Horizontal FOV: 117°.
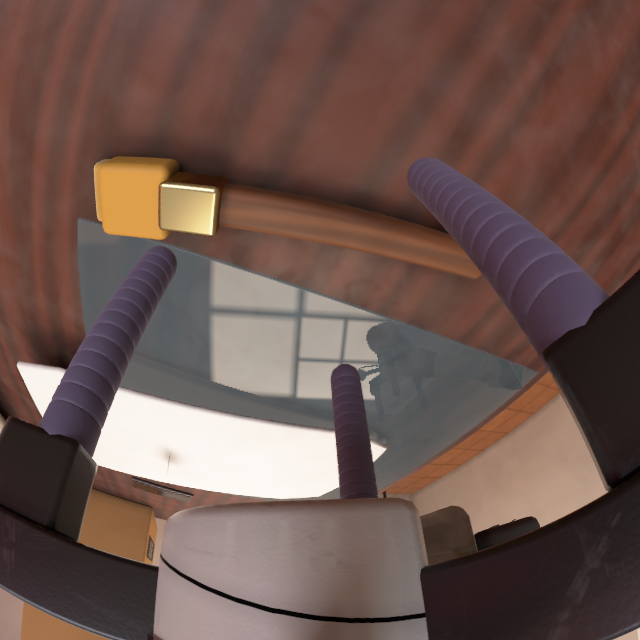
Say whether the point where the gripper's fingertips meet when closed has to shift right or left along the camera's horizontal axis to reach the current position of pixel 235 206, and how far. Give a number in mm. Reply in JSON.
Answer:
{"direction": "left", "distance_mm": 46}

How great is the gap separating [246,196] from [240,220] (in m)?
0.016

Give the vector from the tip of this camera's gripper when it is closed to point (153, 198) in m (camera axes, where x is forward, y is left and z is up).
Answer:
(0.023, 0.096, 0.054)

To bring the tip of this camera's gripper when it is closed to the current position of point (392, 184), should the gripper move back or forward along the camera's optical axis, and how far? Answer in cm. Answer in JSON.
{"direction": "forward", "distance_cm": 5.4}

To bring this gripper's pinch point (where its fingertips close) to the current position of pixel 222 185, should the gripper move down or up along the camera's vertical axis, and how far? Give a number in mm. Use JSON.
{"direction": "up", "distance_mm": 62}

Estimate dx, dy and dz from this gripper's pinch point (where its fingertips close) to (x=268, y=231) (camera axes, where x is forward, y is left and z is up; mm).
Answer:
(52, 27, 37)

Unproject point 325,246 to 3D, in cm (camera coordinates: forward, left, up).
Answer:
(22.4, -0.4, 5.4)

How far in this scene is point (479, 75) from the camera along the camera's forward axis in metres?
0.139

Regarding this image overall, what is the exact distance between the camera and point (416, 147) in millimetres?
176

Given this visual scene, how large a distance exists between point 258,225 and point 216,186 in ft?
0.121

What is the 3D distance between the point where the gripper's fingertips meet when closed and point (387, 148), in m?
0.109

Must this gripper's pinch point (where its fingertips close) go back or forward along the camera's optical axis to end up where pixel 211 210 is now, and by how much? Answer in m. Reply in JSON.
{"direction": "forward", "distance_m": 0.031}

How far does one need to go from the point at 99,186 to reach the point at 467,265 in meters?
0.263

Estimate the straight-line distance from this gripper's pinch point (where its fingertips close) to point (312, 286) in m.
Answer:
0.108

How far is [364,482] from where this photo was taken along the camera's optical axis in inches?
4.76

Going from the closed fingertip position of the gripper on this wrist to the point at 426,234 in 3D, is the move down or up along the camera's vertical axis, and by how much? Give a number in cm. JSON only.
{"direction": "up", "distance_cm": 3.9}

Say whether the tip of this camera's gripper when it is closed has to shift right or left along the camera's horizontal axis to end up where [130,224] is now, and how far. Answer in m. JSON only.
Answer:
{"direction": "left", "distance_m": 0.118}

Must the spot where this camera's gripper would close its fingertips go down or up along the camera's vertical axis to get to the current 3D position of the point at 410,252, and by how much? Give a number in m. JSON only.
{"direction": "up", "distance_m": 0.027}

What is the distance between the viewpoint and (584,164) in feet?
0.559

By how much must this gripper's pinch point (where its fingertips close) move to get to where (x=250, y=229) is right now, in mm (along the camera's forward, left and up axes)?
(52, 39, 38)
